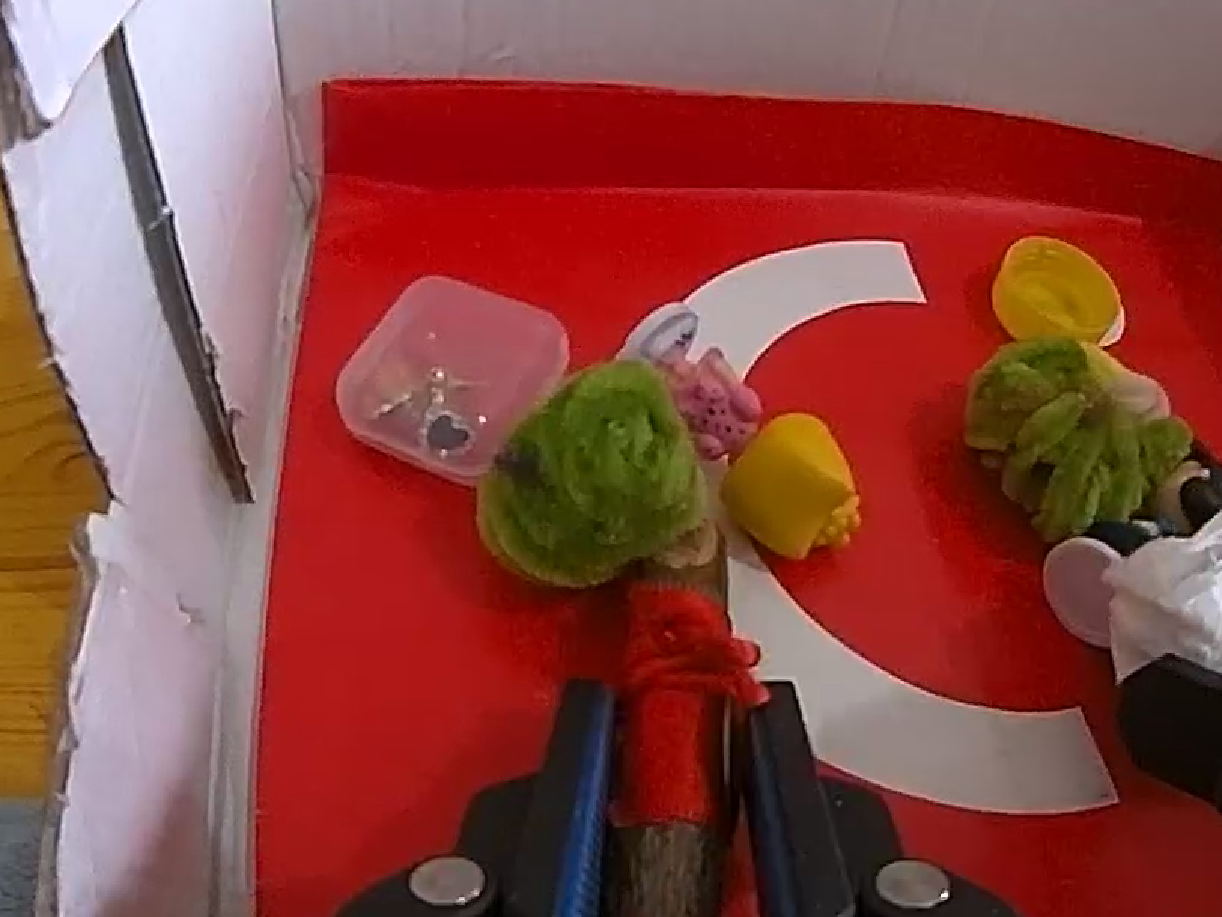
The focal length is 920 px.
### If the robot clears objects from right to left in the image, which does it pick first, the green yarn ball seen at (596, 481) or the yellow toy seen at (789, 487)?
the yellow toy

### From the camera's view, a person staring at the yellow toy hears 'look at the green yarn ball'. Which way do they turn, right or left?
left

